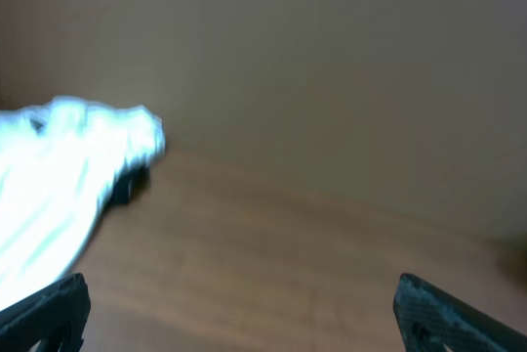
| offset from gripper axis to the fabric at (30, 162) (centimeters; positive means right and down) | [-27.7, 9.0] |
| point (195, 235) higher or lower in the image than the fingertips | higher |
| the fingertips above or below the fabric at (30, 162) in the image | below |
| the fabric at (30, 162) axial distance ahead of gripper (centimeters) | 30.1 |
